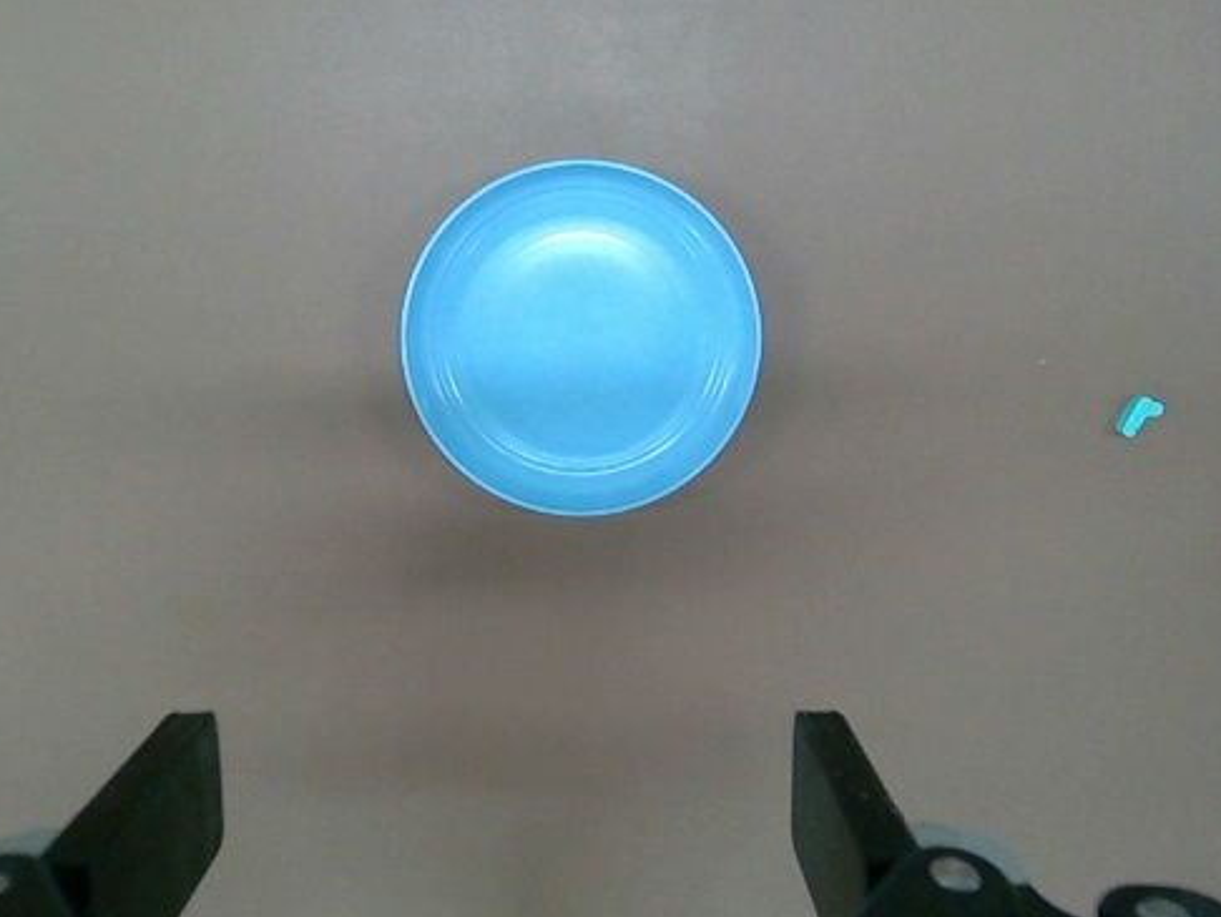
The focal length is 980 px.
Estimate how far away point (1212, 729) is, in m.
0.61
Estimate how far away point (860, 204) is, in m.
0.55
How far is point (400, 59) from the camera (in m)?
0.53
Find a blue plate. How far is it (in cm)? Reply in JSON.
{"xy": [581, 330], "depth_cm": 55.3}
